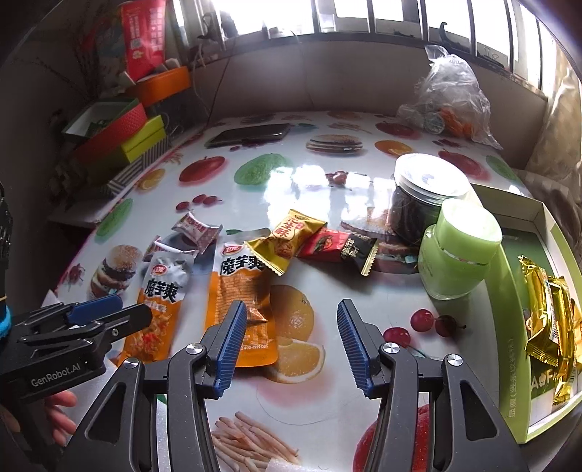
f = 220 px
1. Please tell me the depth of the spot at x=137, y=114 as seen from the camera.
about 35 cm
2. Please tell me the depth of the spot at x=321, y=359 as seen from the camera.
about 13 cm
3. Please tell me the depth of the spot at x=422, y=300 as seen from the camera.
about 15 cm
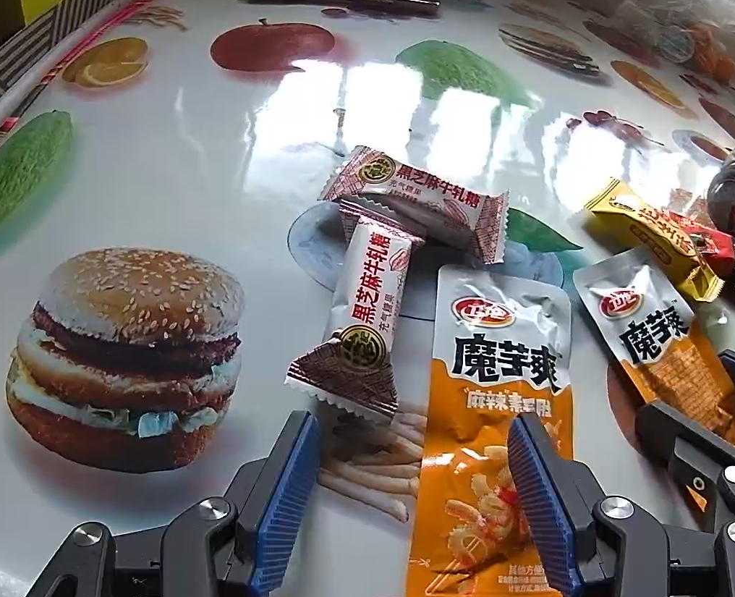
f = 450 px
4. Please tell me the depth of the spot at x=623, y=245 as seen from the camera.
about 19 cm
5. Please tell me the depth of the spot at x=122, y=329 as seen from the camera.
about 14 cm
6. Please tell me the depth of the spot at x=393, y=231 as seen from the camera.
about 15 cm
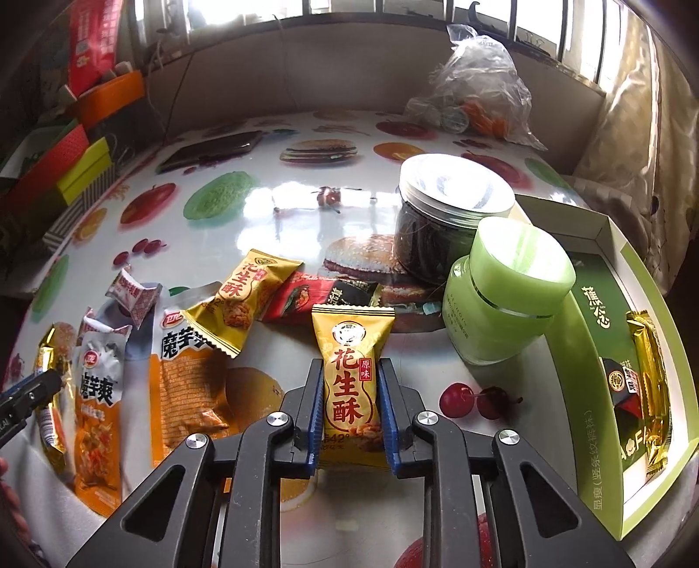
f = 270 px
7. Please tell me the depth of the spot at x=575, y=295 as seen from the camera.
about 15 cm
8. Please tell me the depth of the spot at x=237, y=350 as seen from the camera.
about 12 cm
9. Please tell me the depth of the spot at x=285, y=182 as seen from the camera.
about 24 cm
